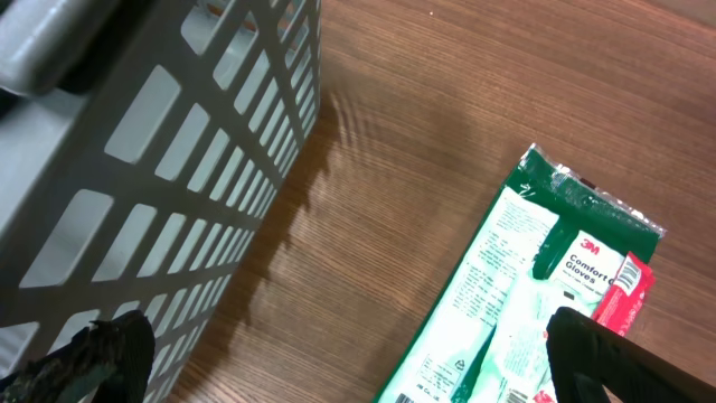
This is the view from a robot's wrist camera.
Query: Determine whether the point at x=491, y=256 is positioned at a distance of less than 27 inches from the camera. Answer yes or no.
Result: Yes.
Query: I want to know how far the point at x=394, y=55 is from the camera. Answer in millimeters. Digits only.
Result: 359
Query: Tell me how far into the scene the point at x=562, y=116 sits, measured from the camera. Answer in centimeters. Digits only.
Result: 34.6
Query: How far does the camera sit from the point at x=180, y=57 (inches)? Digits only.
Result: 4.6
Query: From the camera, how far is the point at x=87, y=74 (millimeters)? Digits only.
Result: 88
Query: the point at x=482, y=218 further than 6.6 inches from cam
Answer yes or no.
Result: Yes.
